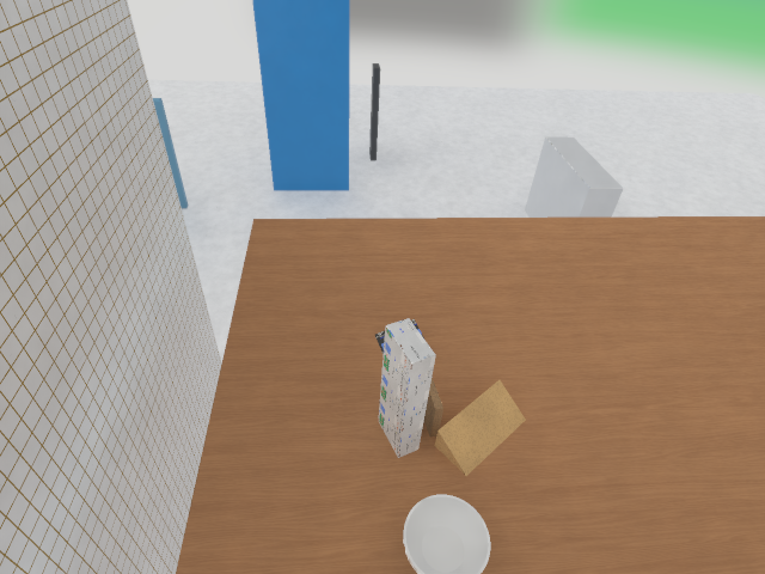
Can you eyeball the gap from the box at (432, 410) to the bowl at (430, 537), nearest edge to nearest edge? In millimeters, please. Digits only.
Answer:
107
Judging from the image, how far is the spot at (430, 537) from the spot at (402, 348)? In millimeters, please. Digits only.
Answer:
254
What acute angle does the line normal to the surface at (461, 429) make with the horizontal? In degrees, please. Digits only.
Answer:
57
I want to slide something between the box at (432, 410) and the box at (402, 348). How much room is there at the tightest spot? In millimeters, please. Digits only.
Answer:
26
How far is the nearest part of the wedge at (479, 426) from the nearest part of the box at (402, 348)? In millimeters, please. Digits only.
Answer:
26
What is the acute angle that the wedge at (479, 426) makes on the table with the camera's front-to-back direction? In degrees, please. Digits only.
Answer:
46
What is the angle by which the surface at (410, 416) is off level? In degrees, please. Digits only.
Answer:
90
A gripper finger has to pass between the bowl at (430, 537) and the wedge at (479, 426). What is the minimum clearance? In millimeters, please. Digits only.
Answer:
63
